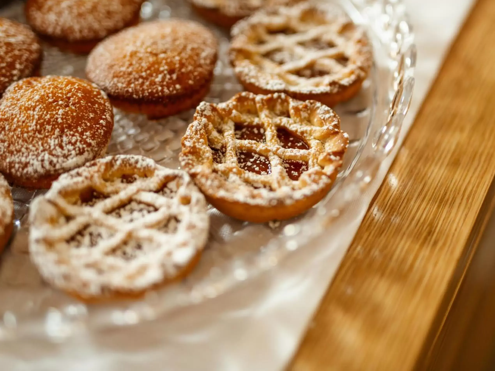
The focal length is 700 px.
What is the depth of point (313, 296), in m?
0.269
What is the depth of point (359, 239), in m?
0.285
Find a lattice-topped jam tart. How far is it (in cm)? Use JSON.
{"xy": [117, 229], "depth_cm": 27.2}
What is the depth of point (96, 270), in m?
0.260
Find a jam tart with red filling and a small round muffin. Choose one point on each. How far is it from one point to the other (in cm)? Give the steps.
Jam tart with red filling: pixel (264, 154), depth: about 30.4 cm
Small round muffin: pixel (155, 67), depth: about 33.1 cm
Offset in the image plane: about 6.7 cm
Depth offset = 33.1 - 30.4 = 2.7 cm
Distance = sqrt(offset in the image plane^2 + depth offset^2) = sqrt(6.7^2 + 2.7^2) = 7.2 cm
